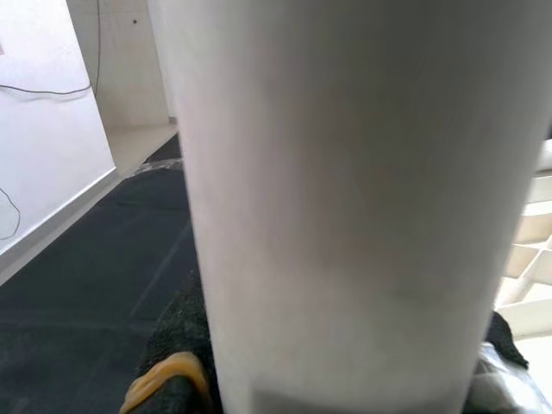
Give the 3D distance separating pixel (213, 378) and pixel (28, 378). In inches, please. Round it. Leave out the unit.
10

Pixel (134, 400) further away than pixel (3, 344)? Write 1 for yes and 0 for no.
0

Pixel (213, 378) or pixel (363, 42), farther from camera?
pixel (213, 378)

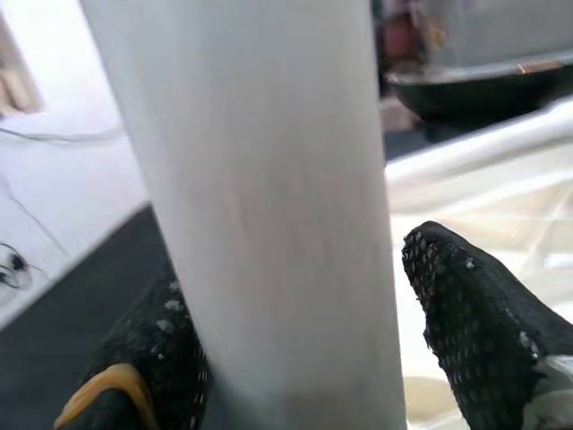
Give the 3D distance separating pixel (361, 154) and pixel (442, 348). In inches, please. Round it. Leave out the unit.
2

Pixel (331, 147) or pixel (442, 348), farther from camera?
pixel (442, 348)

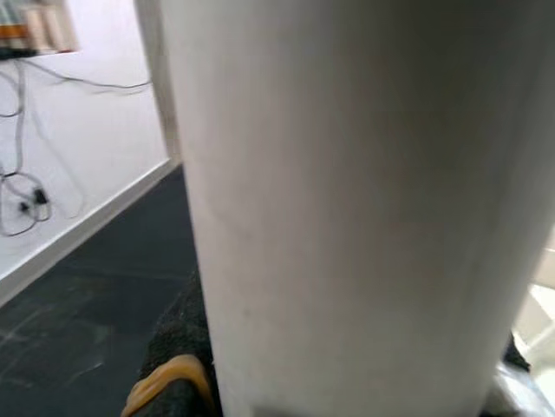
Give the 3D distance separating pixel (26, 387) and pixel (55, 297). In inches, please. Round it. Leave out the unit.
4

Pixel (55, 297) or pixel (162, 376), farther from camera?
pixel (55, 297)

